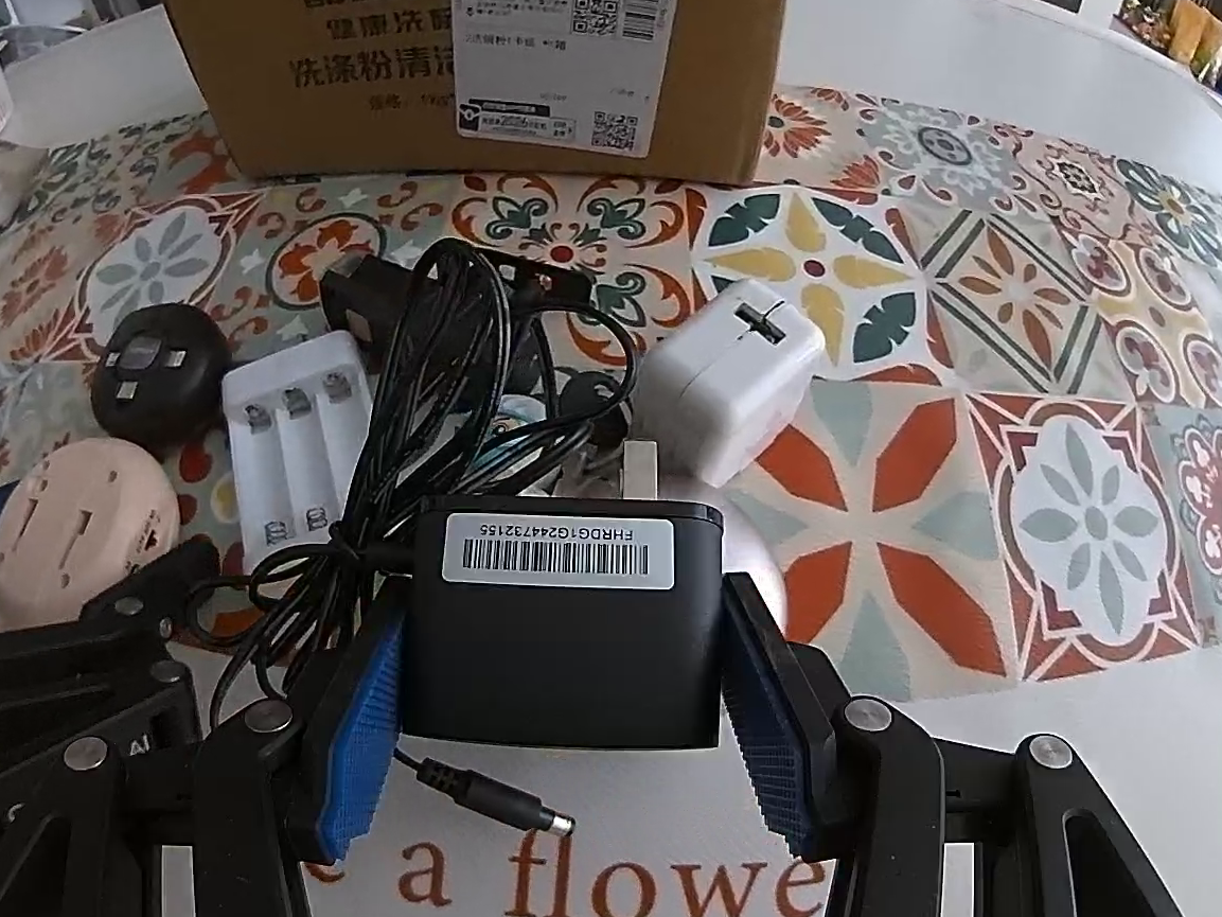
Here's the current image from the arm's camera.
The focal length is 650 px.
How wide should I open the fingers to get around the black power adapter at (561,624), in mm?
Around 51 millimetres.

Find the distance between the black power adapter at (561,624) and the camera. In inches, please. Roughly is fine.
Around 4 inches.

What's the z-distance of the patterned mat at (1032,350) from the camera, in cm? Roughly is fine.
Around 20 centimetres.

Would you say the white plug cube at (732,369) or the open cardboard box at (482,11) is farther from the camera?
The open cardboard box.

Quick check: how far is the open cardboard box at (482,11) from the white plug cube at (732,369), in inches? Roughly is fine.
Around 6 inches.

